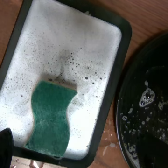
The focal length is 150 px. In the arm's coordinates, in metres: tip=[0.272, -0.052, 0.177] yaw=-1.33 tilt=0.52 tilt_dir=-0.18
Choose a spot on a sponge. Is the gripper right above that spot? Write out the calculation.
Sponge: at (51, 116)
Where the gripper would land: (51, 105)
Offset right in the image ≈ 0.000 m
Offset up in the image ≈ -0.017 m
Image right, in the arm's axes = (cos(yaw), sin(yaw)) = (cos(-1.33), sin(-1.33)) = (0.238, -0.971)
Image up, in the arm's axes = (-sin(yaw), cos(yaw)) = (0.971, 0.238)
Move = offset right * image right + offset up * image up = 0.000 * (0.238, -0.971) + (-0.017) * (0.971, 0.238) = (-0.017, -0.004) m
New position = tip + move = (0.272, -0.052) + (-0.017, -0.004) = (0.255, -0.056) m
Distance to move = sqrt((-0.017)^2 + (-0.004)^2) = 0.017 m
Lined up (within 0.02 m)? 0.017 < 0.02, so yes
